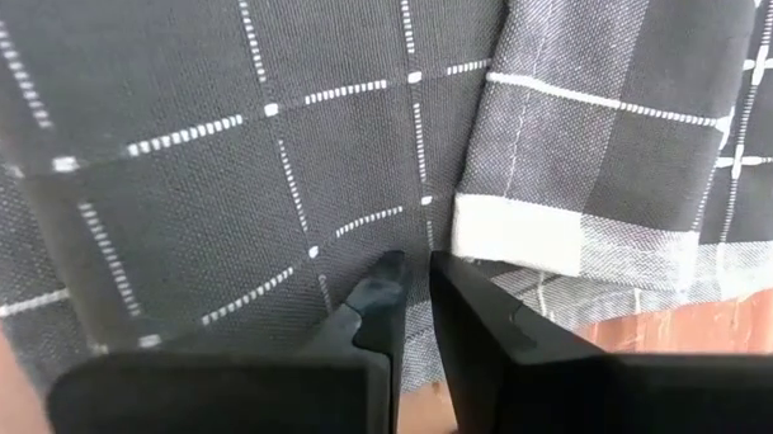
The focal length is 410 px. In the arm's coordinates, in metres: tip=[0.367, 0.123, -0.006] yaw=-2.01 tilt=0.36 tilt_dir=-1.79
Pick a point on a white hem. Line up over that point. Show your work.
White hem: at (521, 231)
Spot straight below the gripper: (415, 272)
Error right in the picture ≈ 0.031 m
Error up in the picture ≈ 0.009 m
Picture right, in the arm's axes = (cos(yaw), sin(yaw)) = (cos(-2.01), sin(-2.01)) = (-0.425, -0.905)
Picture up, in the arm's axes = (-sin(yaw), cos(yaw)) = (0.905, -0.425)
Move = error right · picture right + error up · picture up = 0.031 · (-0.425, -0.905) + 0.009 · (0.905, -0.425) = (-0.005, -0.032) m
Goal = tip + move = (0.367, 0.123) + (-0.005, -0.032) = (0.362, 0.091) m
Distance to move = √((-0.005)² + (-0.032)²) = 0.032 m
Lined up already (within 0.02 m)? 0.032 ≥ 0.02, so no
